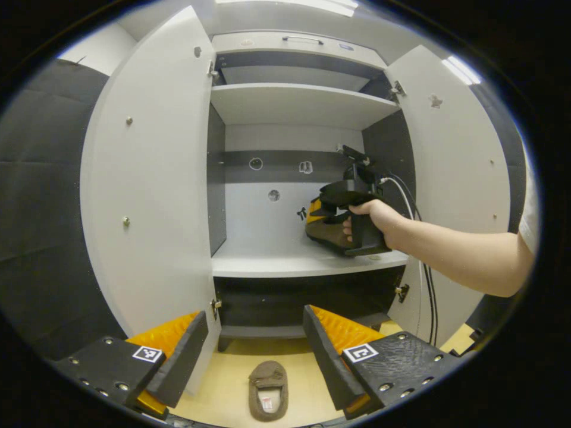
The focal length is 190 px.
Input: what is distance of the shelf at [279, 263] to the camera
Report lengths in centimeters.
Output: 37.7 cm
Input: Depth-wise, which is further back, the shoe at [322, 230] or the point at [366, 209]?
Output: The shoe at [322, 230]
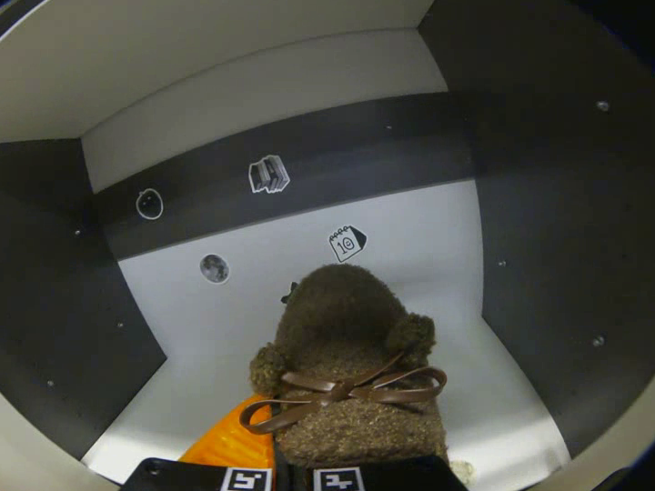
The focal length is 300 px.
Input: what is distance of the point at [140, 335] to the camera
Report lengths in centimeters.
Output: 36.2 cm
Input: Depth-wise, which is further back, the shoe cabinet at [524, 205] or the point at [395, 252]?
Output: The point at [395, 252]
